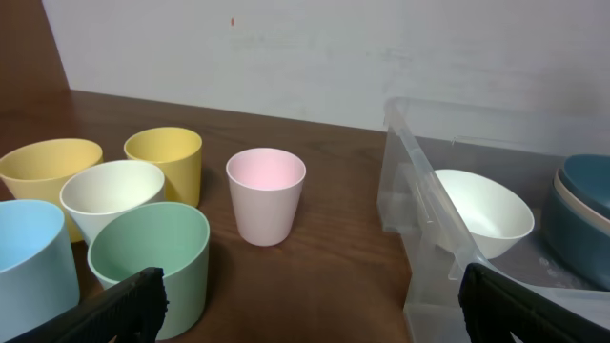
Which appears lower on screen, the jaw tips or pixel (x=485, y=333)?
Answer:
Pixel (x=485, y=333)
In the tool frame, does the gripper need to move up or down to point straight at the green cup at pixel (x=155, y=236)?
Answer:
down
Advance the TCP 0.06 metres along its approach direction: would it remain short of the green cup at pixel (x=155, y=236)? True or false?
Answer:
True
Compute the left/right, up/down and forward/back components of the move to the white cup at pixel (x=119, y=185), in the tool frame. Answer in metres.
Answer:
0.178 left / 0.067 down / 0.185 forward
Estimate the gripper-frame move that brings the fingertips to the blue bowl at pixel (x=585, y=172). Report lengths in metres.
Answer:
0.301 right / 0.074 down / 0.227 forward
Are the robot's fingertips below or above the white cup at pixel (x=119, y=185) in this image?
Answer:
Below
